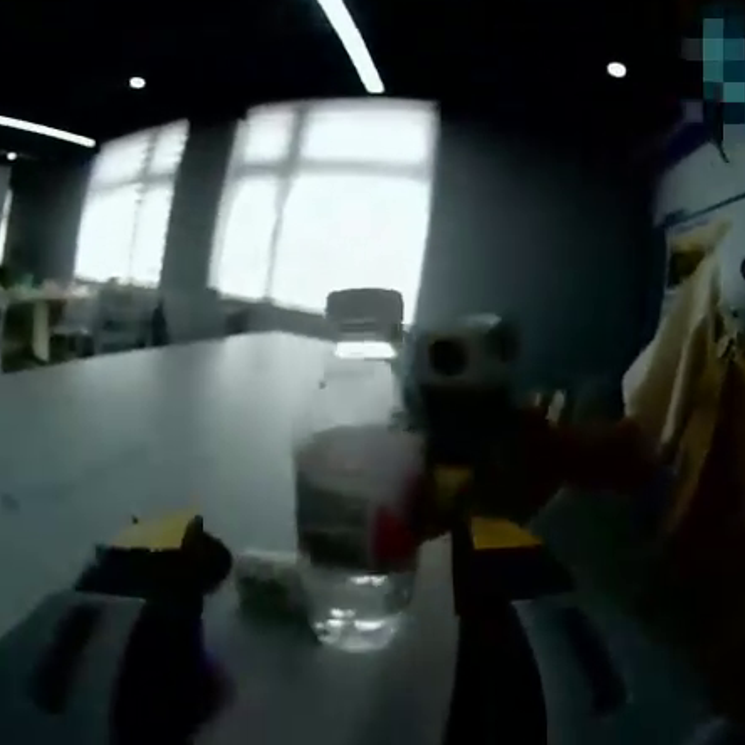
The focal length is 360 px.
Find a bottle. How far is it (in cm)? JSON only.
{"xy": [356, 460], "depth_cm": 12.2}
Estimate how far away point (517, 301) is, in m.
2.022
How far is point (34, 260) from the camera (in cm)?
384.6
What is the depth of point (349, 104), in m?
2.254
